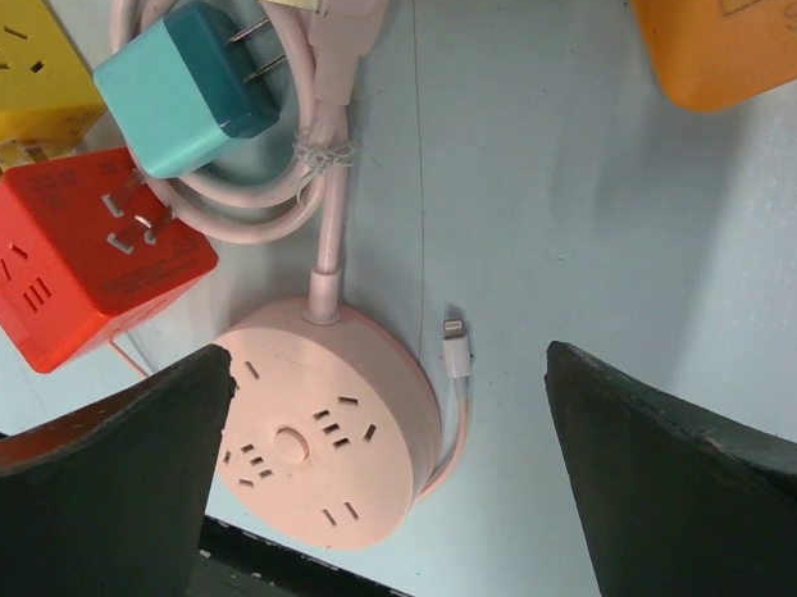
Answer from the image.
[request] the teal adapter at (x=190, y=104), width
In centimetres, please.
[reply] About 4.7 cm, judging by the image.
